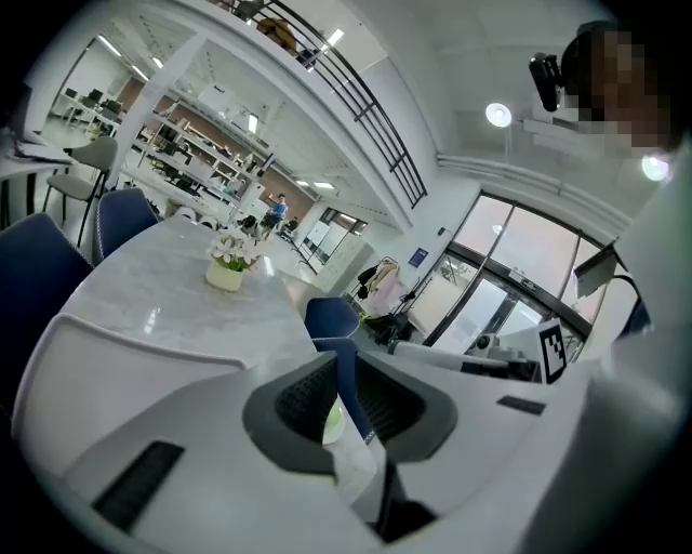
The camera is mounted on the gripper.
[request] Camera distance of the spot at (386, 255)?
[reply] about 4.13 metres
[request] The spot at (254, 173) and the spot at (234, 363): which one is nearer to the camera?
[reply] the spot at (234, 363)
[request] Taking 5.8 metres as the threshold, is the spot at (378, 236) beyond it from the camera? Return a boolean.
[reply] false
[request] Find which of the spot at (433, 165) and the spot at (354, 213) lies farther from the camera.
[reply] the spot at (354, 213)
